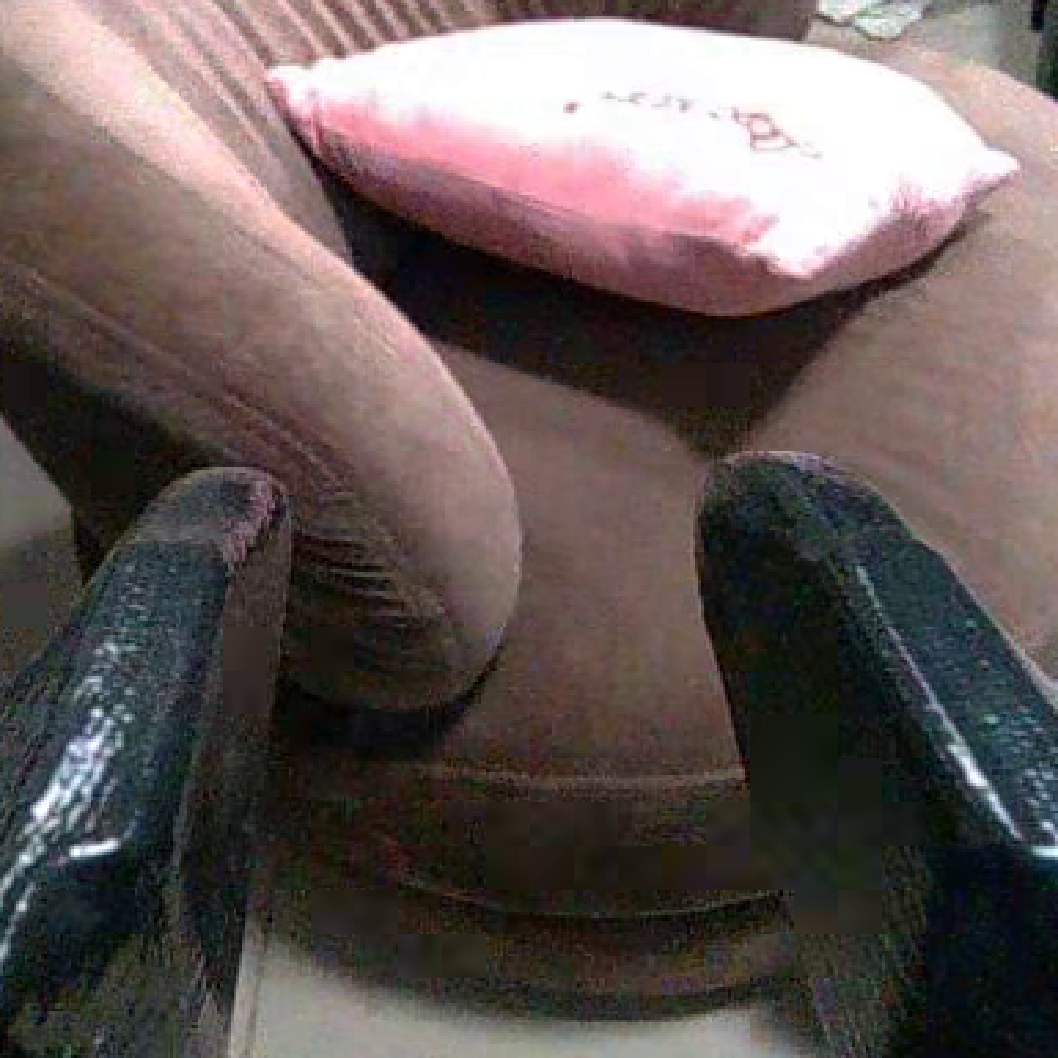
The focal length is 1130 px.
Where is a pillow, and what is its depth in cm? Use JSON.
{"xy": [677, 166], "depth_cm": 56.3}
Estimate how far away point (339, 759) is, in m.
0.591
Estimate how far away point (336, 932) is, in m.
0.848
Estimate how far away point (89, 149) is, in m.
0.474
